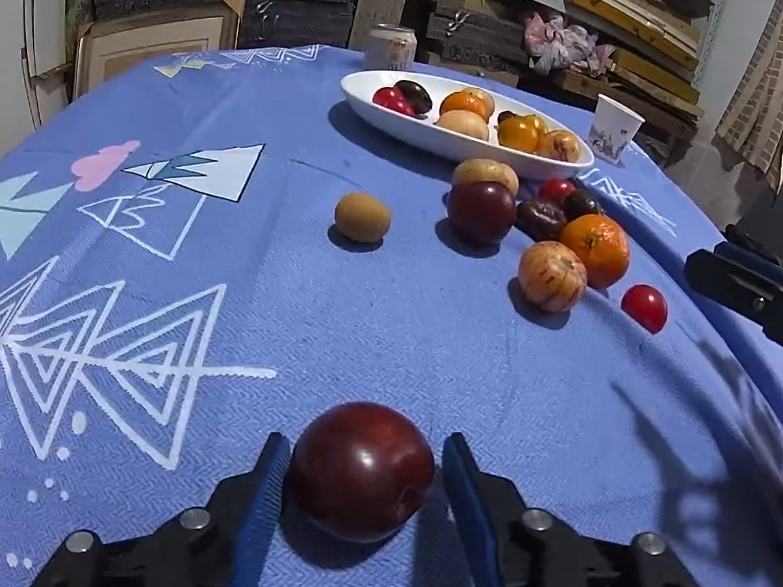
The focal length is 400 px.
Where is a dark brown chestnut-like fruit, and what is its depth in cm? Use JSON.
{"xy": [481, 209], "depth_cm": 20.1}
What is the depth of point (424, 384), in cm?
15.3
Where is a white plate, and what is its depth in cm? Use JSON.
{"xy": [420, 132], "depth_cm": 25.9}
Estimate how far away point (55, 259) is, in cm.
16.8
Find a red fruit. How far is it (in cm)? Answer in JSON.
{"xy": [362, 469], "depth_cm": 9.4}
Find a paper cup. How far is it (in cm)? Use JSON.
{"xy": [615, 126], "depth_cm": 38.8}
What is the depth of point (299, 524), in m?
0.112
